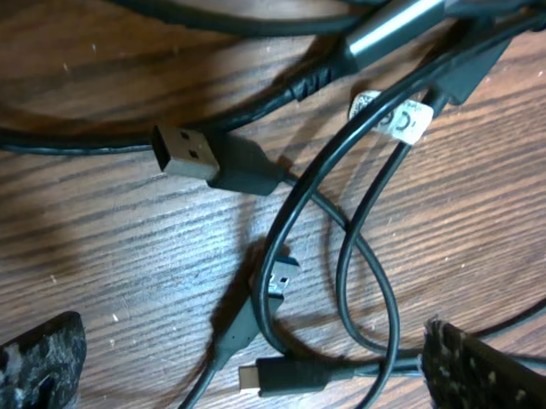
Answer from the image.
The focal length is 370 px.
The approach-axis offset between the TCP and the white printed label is 3 centimetres.
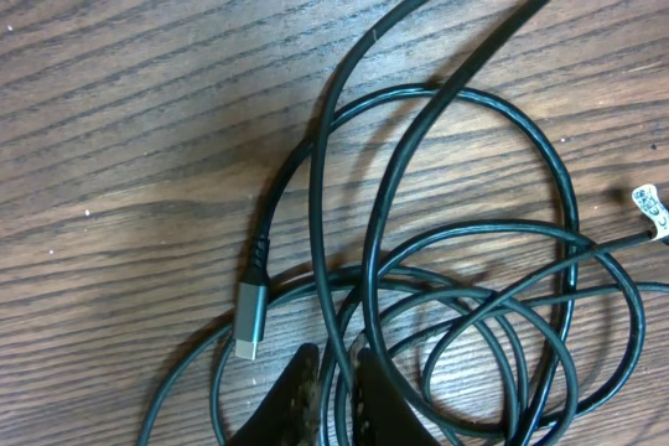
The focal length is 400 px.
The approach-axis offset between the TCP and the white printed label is 6 centimetres.
